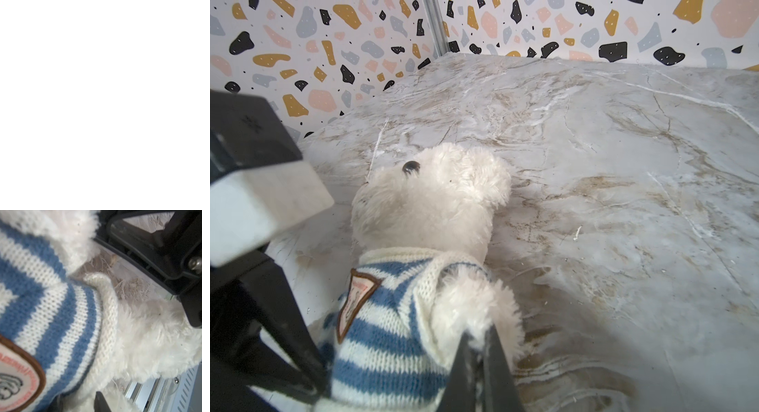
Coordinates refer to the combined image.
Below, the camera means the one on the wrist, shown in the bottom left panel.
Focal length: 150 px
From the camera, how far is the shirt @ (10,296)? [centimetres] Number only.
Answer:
5.2
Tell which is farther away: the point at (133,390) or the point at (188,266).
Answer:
point at (133,390)
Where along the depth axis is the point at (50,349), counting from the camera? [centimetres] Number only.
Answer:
6.3
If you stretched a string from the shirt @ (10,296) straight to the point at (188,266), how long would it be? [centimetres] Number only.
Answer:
9.8
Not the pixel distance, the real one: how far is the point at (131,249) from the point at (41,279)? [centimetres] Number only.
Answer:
5.5
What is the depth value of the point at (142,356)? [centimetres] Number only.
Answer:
13.0
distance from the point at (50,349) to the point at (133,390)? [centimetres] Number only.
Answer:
19.0
